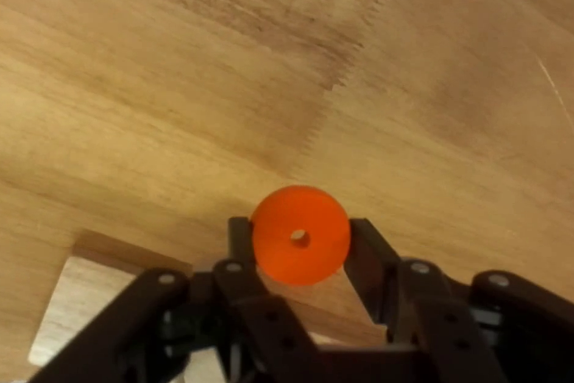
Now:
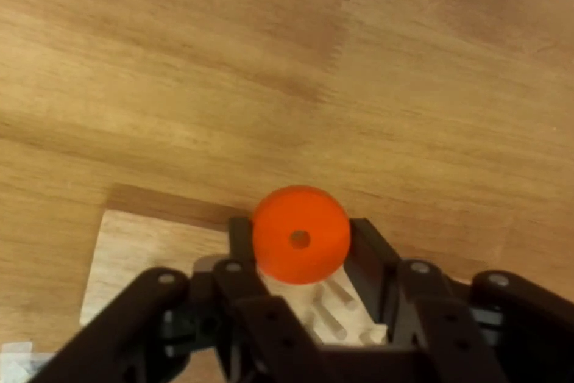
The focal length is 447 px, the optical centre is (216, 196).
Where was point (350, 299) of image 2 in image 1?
hidden
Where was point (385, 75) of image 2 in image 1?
[356, 162]
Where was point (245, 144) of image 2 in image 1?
[216, 209]
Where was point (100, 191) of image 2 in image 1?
[68, 235]
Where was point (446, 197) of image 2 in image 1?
hidden
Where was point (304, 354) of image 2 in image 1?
on the gripper
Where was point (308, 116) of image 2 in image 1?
hidden
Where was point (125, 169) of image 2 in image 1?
[96, 217]
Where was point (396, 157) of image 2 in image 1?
hidden
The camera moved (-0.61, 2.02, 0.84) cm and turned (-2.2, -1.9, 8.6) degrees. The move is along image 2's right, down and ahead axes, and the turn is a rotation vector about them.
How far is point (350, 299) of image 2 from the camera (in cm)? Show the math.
Match in image 1: hidden, so can't triangulate
Depth by eye: about 21.0 cm
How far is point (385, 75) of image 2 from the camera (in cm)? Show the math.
Match in image 1: (356, 162)
Lens distortion: small
Without the rotation = (356, 162) rotated by (2.2, 1.9, -8.6) degrees = (365, 122)
Disparity in y = 122 - 75 = 47 px
Pixels from centre = 122 - 196 = -74 px
Depth = (focal length * move down - pixels from centre * move ahead) / disparity = (447 * 2.02 - (-74) * 0.84) / 47 = (902.94 - (-62.16)) / 47 = 965.1 / 47 = 20.5 cm
